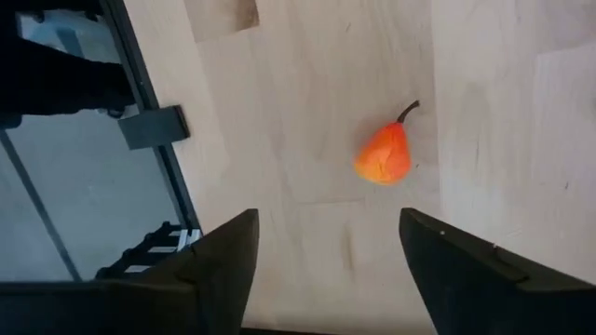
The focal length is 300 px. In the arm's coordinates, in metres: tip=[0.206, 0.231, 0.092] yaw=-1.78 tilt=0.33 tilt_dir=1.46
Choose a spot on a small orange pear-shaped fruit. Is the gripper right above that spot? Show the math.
Small orange pear-shaped fruit: pixel (382, 163)
Going straight down, the gripper lands at: (360, 156)
Gap right in the picture ≈ 0.014 m
Gap up in the picture ≈ -0.001 m
Picture right, in the arm's axes = (cos(yaw), sin(yaw)) = (cos(-1.78), sin(-1.78)) = (-0.208, -0.978)
Picture up, in the arm's axes = (-sin(yaw), cos(yaw)) = (0.978, -0.208)
Move = gap right * picture right + gap up * picture up = 0.014 * (-0.208, -0.978) + (-0.001) * (0.978, -0.208) = (-0.004, -0.013) m
Target = tip + move = (0.206, 0.231) + (-0.004, -0.013) = (0.202, 0.218) m
Distance to move = sqrt((-0.004)^2 + (-0.013)^2) = 0.014 m
Lined up (within 0.02 m)? 0.014 < 0.02, so yes
